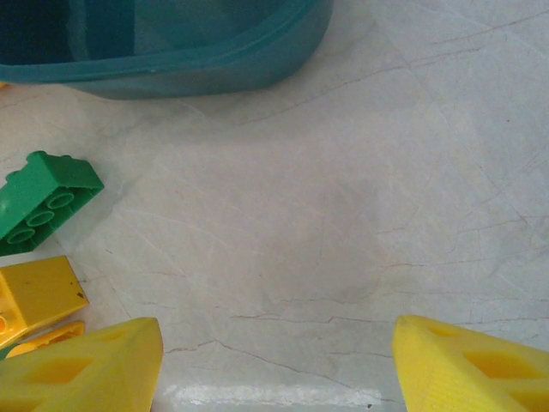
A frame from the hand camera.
Is the green lego at pixel <43, 202> less or more of a hazard to an arm working on the right side of the view than to one on the left?

less

From the camera's view, which side of the gripper is the green lego at pixel <43, 202> on, right or left?

left

If an object sitting exactly at the photo's centre swapped places with the yellow lego at pixel <34, 296>, which way would that object move, left or right?

left

If the goal is to get the yellow lego at pixel <34, 296> nearer the photo's vertical midline, should I tap its right or left side?

left

